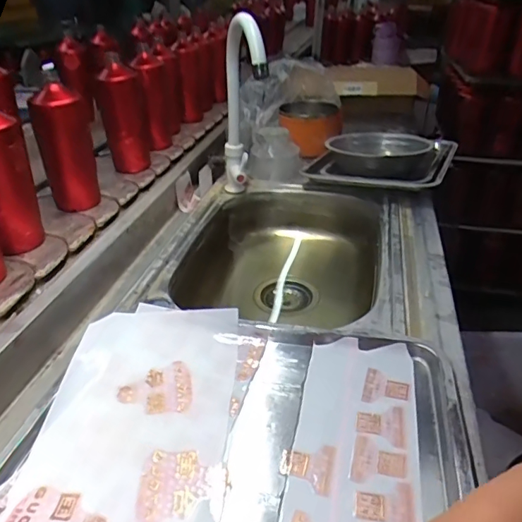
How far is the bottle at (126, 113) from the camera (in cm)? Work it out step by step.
Edge pixels: (112, 53), (130, 174)
Actual span ≈ 22.7 cm
Span in pixels = √((130 - 112)² + (174 - 53)²) = 122 px
Focal length ≈ 480 px
Depth = focal length · actual span / span in pixels = 480 · 22.7 / 122 = 89.3 cm
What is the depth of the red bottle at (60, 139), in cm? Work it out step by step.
Edge pixels: (51, 82), (81, 211)
Actual span ≈ 20.7 cm
Span in pixels = √((81 - 51)² + (211 - 82)²) = 132 px
Depth = focal length · actual span / span in pixels = 480 · 20.7 / 132 = 75.3 cm
